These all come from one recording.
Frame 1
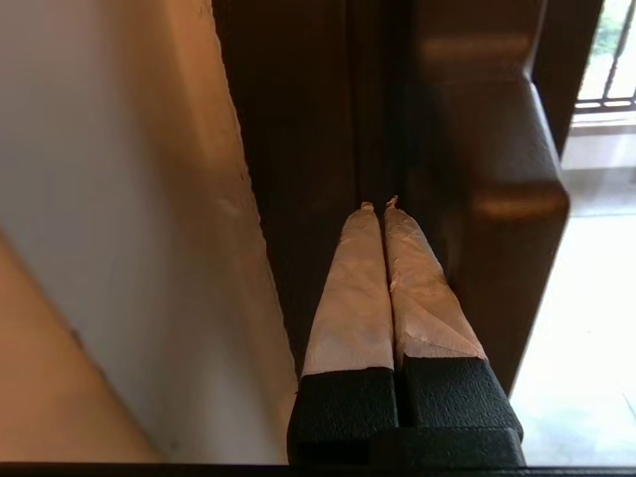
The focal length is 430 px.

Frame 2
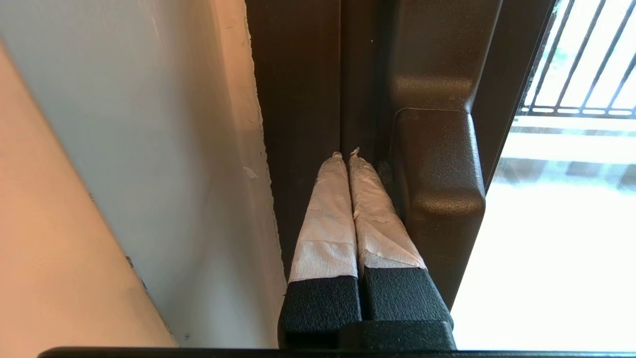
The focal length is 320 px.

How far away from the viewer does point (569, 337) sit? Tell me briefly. The camera is separated from point (569, 337) by 112.0 cm.
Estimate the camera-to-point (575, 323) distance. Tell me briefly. Point (575, 323) sits 115.4 cm from the camera.
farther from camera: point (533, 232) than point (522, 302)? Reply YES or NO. YES.
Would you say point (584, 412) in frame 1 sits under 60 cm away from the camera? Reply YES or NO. NO.
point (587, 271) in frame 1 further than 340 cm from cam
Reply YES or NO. NO.
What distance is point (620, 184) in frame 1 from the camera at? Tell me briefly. Seen from the camera, point (620, 184) in frame 1 lies at a depth of 180.9 cm.
